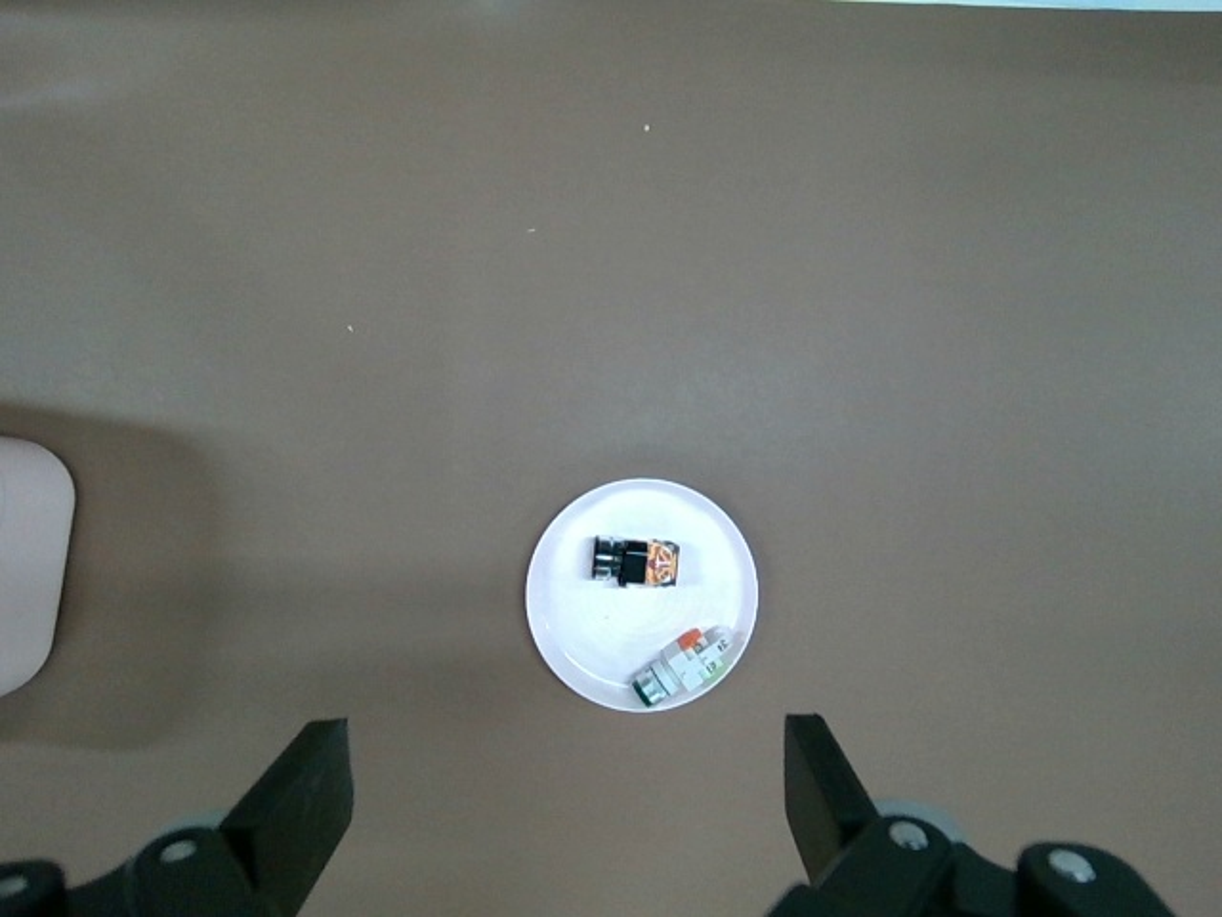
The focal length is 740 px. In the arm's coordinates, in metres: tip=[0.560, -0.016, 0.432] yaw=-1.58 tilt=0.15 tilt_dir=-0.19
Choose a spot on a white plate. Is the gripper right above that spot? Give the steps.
White plate: pixel (602, 635)
Going straight down, the gripper lands at: (582, 554)
Error right in the picture ~ 0.016 m
Error up in the picture ~ -0.065 m
Picture right, in the arm's axes = (cos(yaw), sin(yaw)) = (cos(-1.58), sin(-1.58)) = (-0.009, -1.000)
Picture up, in the arm's axes = (-sin(yaw), cos(yaw)) = (1.000, -0.009)
Move = error right * picture right + error up * picture up = 0.016 * (-0.009, -1.000) + (-0.065) * (1.000, -0.009) = (-0.065, -0.015) m
Target = tip + move = (0.560, -0.016) + (-0.065, -0.015) = (0.495, -0.031) m
Length of the move = sqrt((-0.065)**2 + (-0.015)**2) = 0.067 m
Lined up (within 0.02 m)? 0.067 >= 0.02, so no
